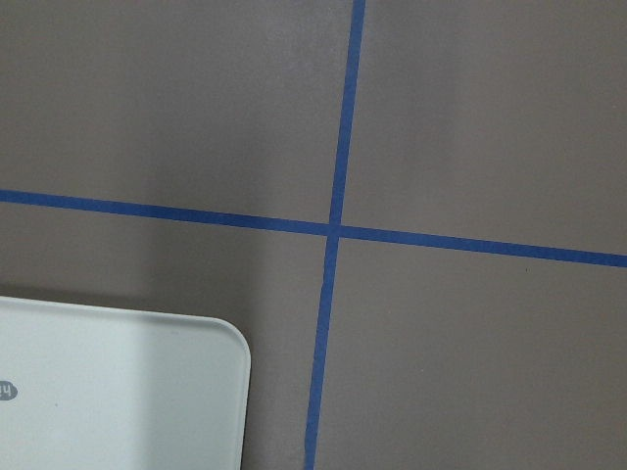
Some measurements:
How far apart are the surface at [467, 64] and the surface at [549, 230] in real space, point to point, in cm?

15.5 cm.

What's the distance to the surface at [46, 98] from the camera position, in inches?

14.6 in.

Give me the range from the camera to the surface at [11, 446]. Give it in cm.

36.9 cm.

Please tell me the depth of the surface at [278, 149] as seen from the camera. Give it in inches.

14.7 in.

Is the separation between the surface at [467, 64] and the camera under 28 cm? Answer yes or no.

No.

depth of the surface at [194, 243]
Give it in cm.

37.4 cm.

